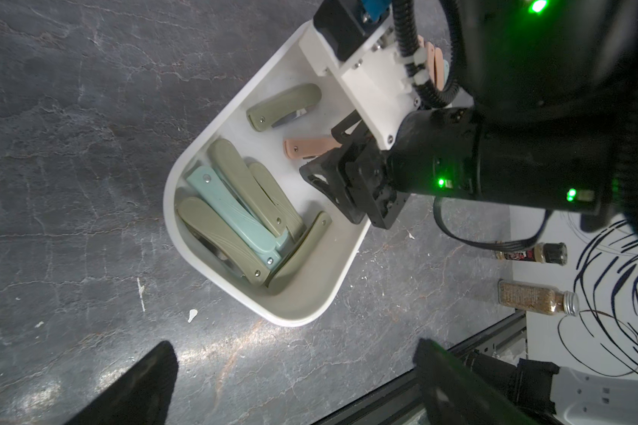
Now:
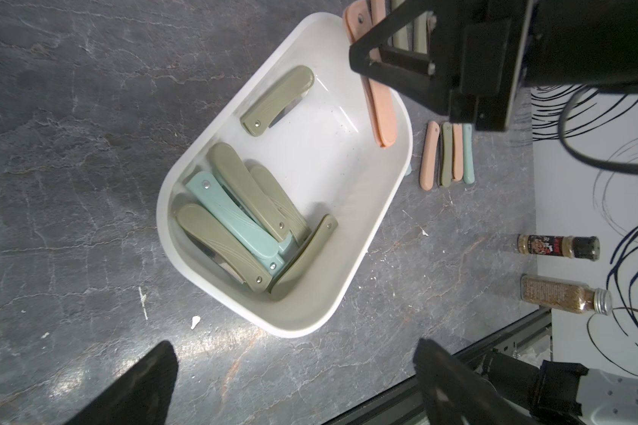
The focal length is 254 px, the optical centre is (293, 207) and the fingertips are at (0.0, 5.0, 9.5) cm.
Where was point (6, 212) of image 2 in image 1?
[5, 196]
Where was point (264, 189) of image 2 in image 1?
[262, 185]
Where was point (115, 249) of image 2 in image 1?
[115, 238]
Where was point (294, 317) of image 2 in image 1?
[292, 308]
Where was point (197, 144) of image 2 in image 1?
[200, 139]
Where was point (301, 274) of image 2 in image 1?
[298, 269]
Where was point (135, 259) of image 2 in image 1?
[134, 249]
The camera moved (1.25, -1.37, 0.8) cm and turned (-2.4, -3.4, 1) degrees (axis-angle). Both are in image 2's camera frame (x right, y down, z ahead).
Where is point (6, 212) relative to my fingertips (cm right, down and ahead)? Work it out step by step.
Match in image 1: (5, 196)
Lens distortion: small
Without the rotation = (5, 196) rotated by (2.4, 3.4, -1) degrees = (37, 191)
Shift in x = 37 - 6 = 31 px
Pixels from centre = 37 - 293 = -256 px
Depth = (focal length · move right - pixels from centre · move ahead) / shift = (254 · 1.25 - (-256) · 0.8) / 31 = (317.5 - (-204.8)) / 31 = 522.3 / 31 = 16.8 cm
Right of the camera = (x - centre x) · depth / focal length = (6 - 293) · 16.8 / 254 = -19.0 cm
Down from the camera = (y - centre y) · depth / focal length = (212 - 207) · 16.8 / 254 = 0.3 cm
From the fingertips = (right, down, depth) - fingertips = (-19.0, 0.3, 16.8) - (0.0, 5.0, 9.5) = (-19.0, -4.7, 7.3) cm
Is that point where the fingertips would close? no
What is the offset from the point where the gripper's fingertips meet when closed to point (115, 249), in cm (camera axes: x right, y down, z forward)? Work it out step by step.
Match in image 1: (115, 238)
Lens distortion: small
Without the rotation = (115, 238) rotated by (2.4, 3.4, -1) degrees = (138, 229)
Shift in x = 138 - 115 = 23 px
Pixels from centre = 138 - 293 = -155 px
Depth = (focal length · move right - pixels from centre · move ahead) / shift = (254 · 1.25 - (-155) · 0.8) / 23 = (317.5 - (-124)) / 23 = 441.5 / 23 = 19.2 cm
Right of the camera ≈ -13.5 cm
Down from the camera ≈ 3.0 cm
From the fingertips = (right, down, depth) - fingertips = (-13.5, 3.0, 19.2) - (0.0, 5.0, 9.5) = (-13.5, -2.0, 9.7) cm
Is that point where the fingertips would close? no
